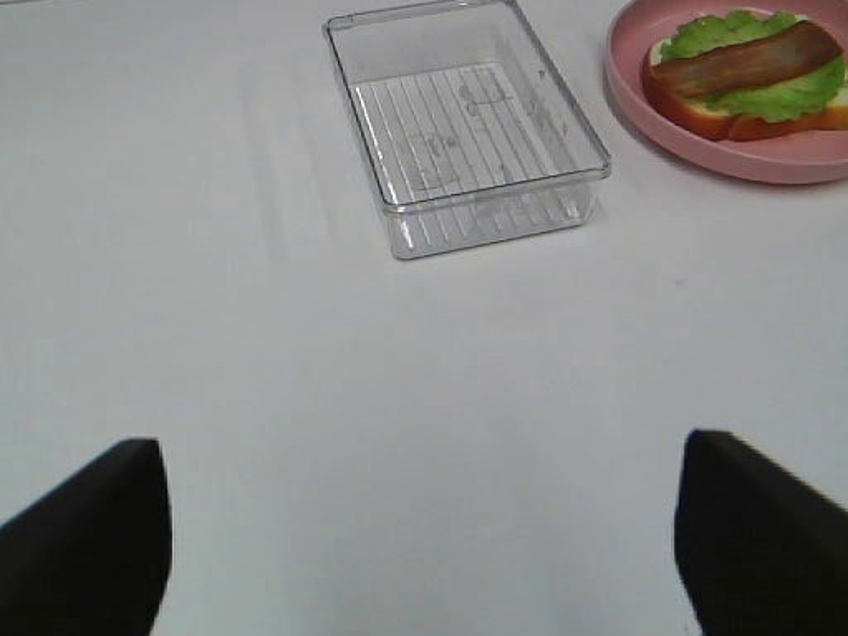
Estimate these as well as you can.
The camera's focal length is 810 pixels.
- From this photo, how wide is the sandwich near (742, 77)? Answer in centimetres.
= 13.1
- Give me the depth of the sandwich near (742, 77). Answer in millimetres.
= 534
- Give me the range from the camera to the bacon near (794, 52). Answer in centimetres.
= 54.6
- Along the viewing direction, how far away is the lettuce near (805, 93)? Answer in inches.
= 20.9
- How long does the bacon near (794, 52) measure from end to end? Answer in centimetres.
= 12.2
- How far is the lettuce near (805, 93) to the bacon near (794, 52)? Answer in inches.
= 1.3
